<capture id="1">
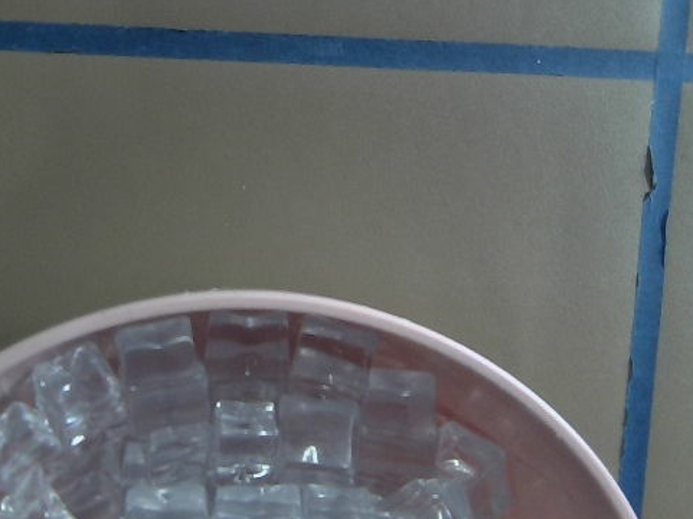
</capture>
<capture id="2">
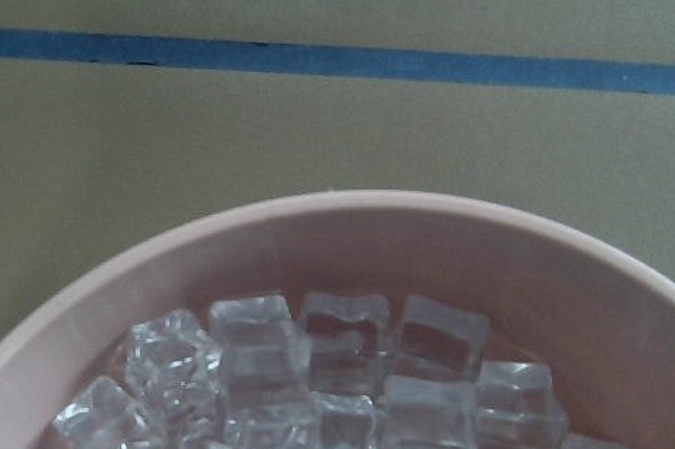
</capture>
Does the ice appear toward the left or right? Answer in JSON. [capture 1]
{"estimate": "left"}
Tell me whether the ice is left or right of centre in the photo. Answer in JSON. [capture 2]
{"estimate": "right"}
